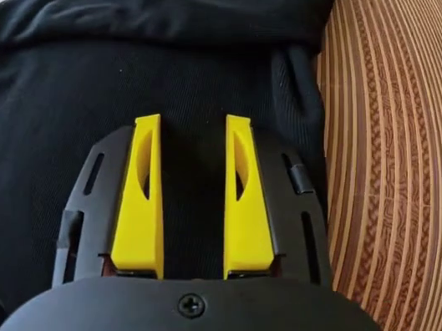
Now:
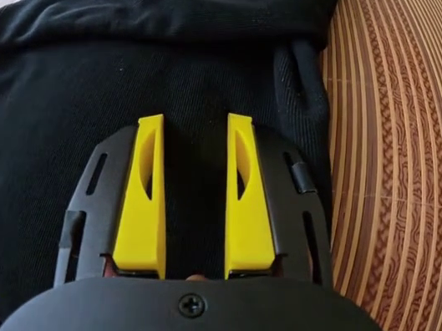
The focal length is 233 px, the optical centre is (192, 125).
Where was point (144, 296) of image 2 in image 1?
on the gripper
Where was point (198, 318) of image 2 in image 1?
on the gripper
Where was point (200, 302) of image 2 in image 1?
on the gripper
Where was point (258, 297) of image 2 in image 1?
on the gripper
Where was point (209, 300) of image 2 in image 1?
on the gripper
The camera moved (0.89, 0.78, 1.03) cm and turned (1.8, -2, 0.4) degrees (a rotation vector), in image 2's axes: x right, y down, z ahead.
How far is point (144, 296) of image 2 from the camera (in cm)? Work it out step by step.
Same point in image 1: it moves with the camera, so can't triangulate
Estimated depth ≈ 4.6 cm
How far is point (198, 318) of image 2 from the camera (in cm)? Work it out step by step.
Same point in image 1: it moves with the camera, so can't triangulate
Estimated depth ≈ 4.2 cm
